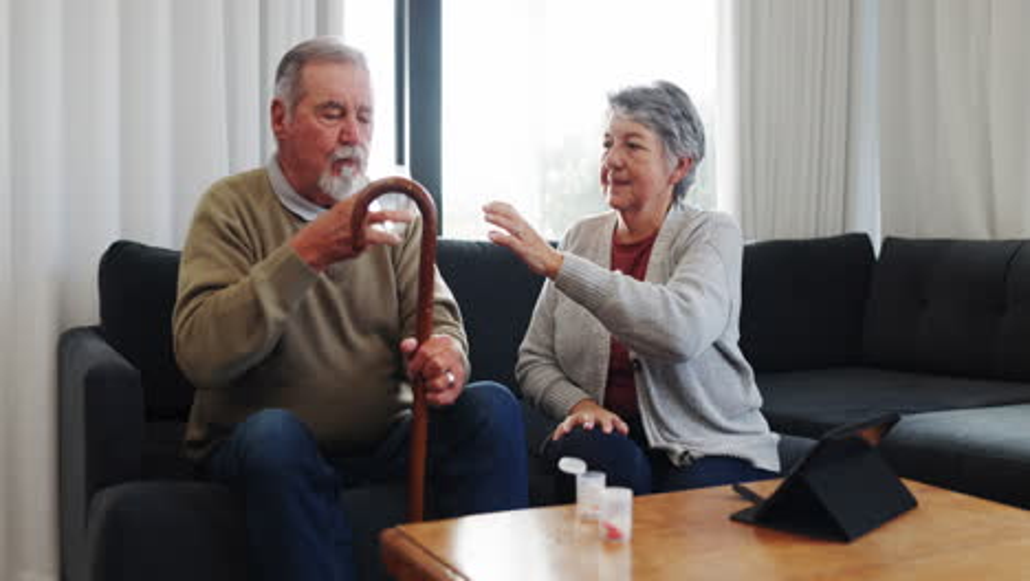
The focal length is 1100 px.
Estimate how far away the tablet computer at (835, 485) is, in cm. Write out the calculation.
Edge pixels: (733, 513), (888, 431)
Real size ≈ 22.3 cm
Size in the image = √((888 − 733)² + (513 − 431)²) = 175 px
Distance from the camera = focal length × real size / size in the image = 1100 × 22.3 / 175 = 140.2 cm
